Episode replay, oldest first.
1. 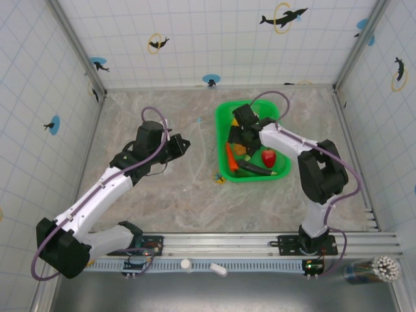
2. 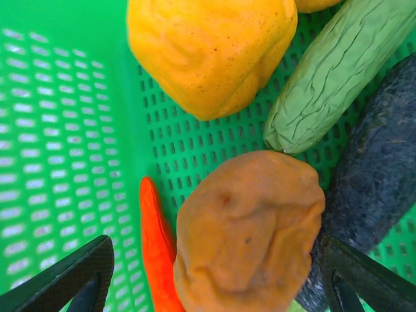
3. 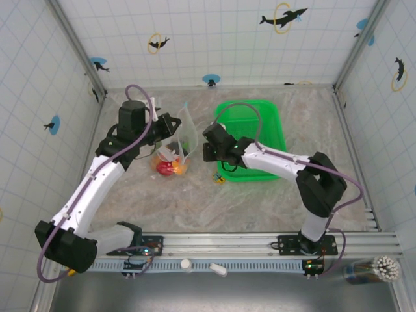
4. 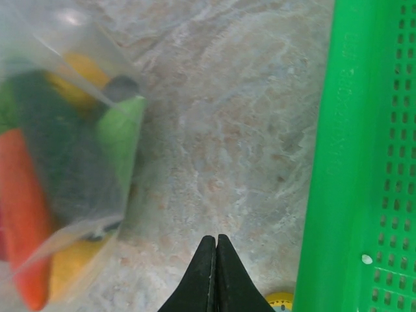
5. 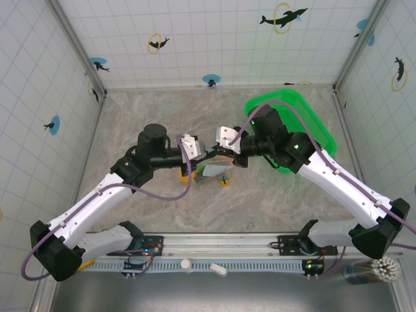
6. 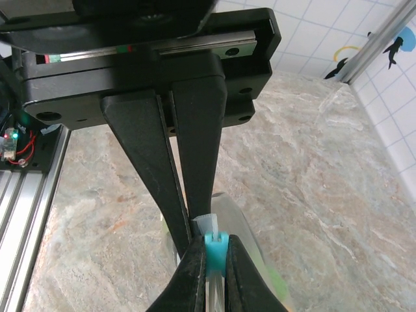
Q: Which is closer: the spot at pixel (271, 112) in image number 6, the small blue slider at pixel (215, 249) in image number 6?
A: Closer: the small blue slider at pixel (215, 249) in image number 6
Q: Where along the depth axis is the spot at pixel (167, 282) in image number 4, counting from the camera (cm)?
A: Depth: 20.9cm.
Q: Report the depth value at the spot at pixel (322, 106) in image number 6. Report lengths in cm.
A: I'd estimate 67.1cm.
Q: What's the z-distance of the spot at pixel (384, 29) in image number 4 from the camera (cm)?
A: 18.2cm from the camera.
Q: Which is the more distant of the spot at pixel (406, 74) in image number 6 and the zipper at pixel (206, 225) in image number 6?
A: The farther one is the spot at pixel (406, 74) in image number 6.
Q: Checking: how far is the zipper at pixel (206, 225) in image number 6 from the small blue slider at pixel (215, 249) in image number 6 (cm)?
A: It comes to 1.3cm.
